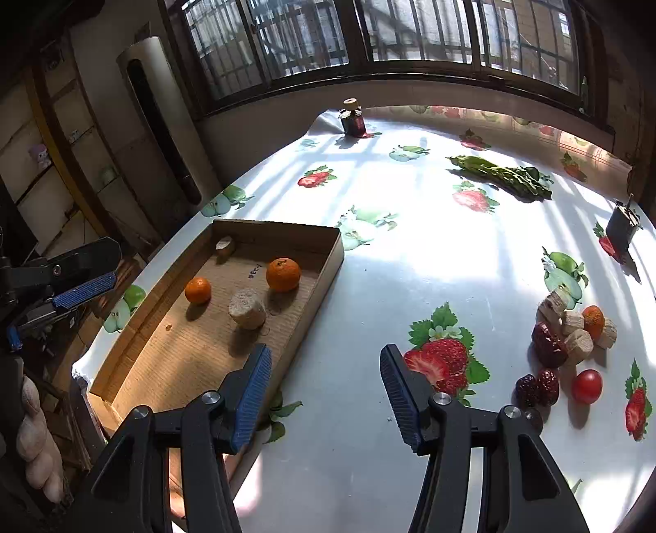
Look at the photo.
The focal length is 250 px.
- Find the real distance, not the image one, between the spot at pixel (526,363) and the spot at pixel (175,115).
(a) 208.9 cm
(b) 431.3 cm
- a
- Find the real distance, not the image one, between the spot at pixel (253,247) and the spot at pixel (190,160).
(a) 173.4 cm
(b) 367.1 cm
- a
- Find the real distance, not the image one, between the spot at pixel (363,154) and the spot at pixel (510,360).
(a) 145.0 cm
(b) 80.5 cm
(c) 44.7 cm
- c
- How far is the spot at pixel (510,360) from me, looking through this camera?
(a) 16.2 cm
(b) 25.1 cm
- a
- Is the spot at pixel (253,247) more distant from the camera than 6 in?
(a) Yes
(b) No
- a
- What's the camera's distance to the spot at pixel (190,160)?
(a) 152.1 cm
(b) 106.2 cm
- a
